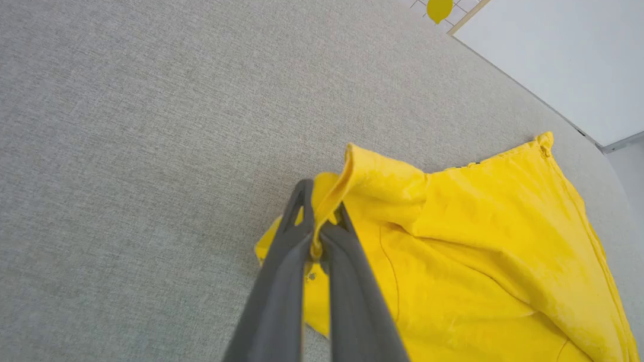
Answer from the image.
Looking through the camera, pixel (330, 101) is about 24.3 centimetres away.
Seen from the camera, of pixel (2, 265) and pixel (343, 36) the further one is pixel (343, 36).
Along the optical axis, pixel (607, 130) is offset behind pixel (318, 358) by 117.6 centimetres.
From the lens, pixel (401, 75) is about 30.4 centimetres away.
